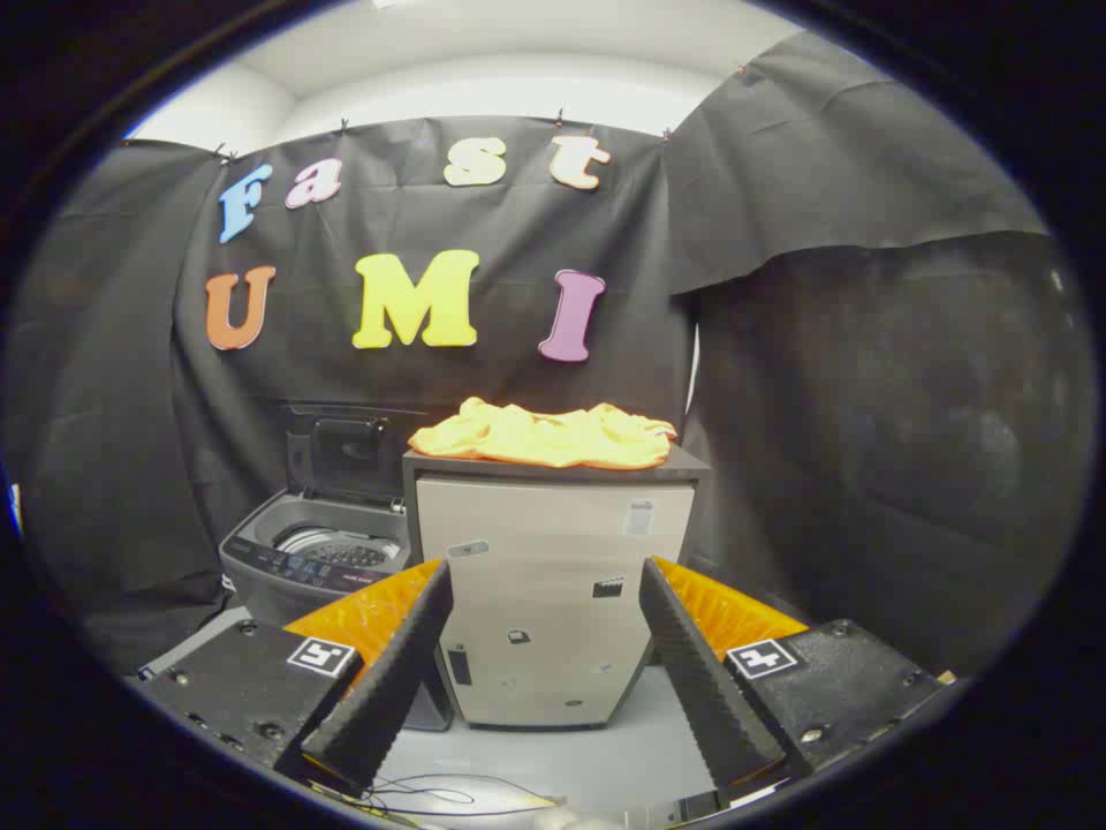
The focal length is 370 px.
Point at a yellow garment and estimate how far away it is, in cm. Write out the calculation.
Location: (607, 439)
Opposite edges: (422, 428), (670, 439)
Size in the image = √((670 - 422)² + (439 - 428)²) = 248 px
Physical size ≈ 34.2 cm
Depth = focal length · physical size / size in the image = 370 · 34.2 / 248 = 51.0 cm
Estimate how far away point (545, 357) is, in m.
1.024
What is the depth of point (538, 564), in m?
0.451
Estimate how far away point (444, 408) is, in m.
1.023
